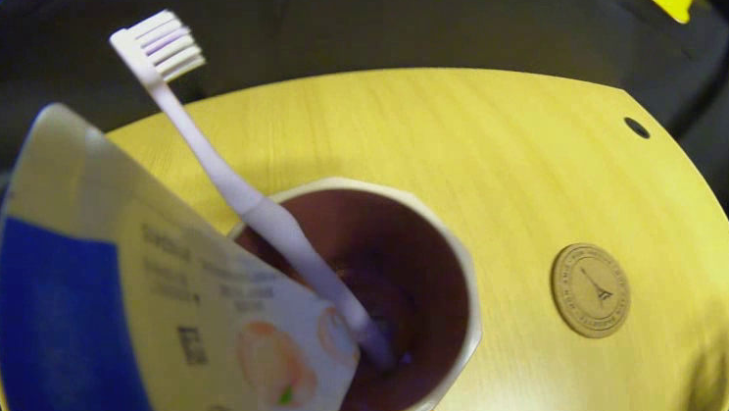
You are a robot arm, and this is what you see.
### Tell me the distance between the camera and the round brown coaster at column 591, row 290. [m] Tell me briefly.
Approximately 0.189 m.

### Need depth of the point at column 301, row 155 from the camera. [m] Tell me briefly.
0.260 m or so.

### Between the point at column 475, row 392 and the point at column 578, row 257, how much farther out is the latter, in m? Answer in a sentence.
The point at column 578, row 257 sits 0.057 m further back.

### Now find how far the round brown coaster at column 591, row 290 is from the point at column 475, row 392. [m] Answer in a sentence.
They're about 0.129 m apart.

